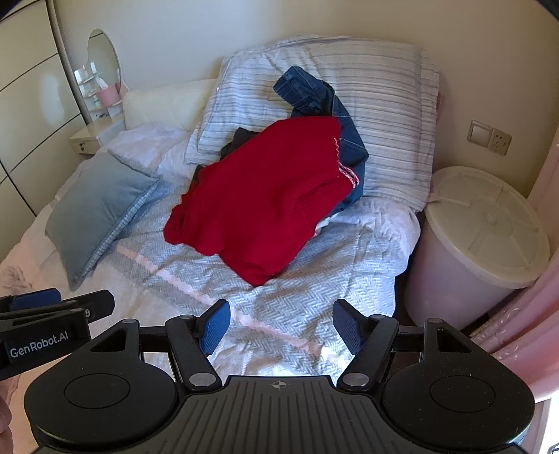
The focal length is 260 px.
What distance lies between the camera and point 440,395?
4.3 centimetres

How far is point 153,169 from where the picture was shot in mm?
794

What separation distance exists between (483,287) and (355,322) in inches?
25.82

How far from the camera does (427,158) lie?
1.950 ft

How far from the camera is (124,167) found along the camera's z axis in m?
0.762

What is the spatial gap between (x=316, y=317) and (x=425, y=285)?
0.477 meters

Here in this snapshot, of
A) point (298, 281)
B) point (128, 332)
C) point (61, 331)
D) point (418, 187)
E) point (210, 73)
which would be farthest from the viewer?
point (210, 73)

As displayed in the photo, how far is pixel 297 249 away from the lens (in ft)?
1.697

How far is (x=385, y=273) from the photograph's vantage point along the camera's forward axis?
506mm

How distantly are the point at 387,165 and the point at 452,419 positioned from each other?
673 mm

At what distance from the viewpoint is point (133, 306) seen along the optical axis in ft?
1.826

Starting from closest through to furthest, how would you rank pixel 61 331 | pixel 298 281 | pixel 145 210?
pixel 61 331
pixel 298 281
pixel 145 210

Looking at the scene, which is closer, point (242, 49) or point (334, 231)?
point (334, 231)

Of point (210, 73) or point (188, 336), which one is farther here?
point (210, 73)

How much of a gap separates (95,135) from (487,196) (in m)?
1.974

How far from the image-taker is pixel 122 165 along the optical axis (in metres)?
0.773

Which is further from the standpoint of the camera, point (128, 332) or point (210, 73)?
point (210, 73)

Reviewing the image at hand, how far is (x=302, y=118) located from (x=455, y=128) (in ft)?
1.944

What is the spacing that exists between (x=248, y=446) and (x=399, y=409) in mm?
33

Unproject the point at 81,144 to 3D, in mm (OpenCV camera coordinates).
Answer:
(-1367, -667, 1354)

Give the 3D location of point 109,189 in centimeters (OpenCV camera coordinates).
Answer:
(-52.6, -15.7, 69.1)

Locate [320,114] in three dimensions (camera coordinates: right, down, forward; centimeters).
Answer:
(11.4, -31.7, 59.6)

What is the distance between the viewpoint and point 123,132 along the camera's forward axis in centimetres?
104.1
